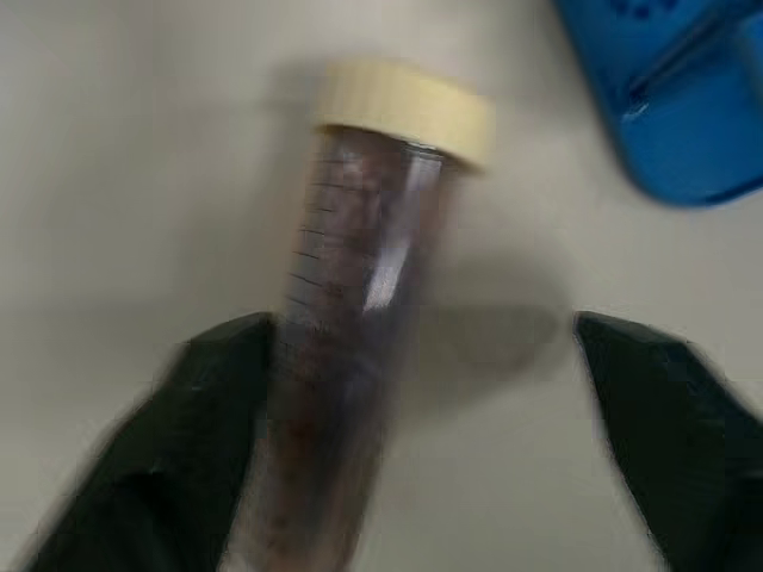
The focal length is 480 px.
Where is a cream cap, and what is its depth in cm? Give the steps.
Location: (390, 98)
Edge pixels: (401, 138), (420, 70)
Apparent span = √((420 − 401)² + (138 − 70)²) = 71 px
Physical span ≈ 1.1 cm
Distance from the camera = focal length × physical span ÷ apparent span = 480 × 1.1 ÷ 71 = 7.4 cm
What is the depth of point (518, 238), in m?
0.10
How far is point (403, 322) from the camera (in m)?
0.09
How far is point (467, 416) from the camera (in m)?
0.11
